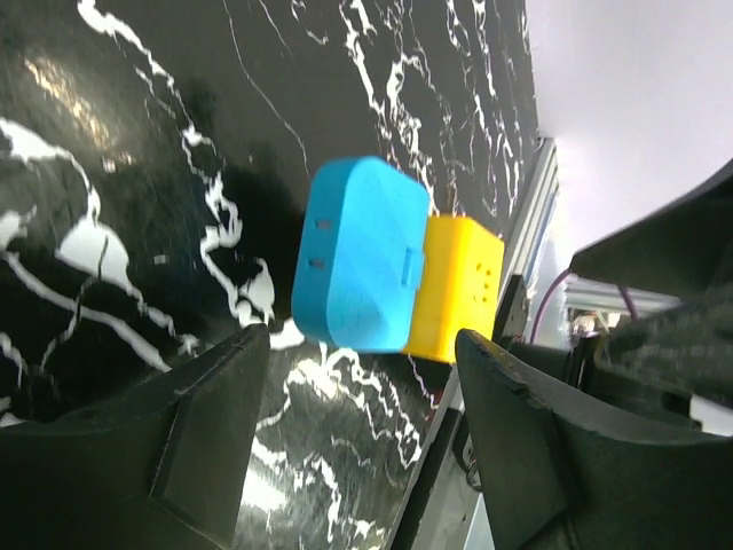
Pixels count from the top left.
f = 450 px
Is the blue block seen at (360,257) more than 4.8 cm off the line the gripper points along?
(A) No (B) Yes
(A) No

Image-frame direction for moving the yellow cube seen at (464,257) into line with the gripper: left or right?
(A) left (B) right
(A) left

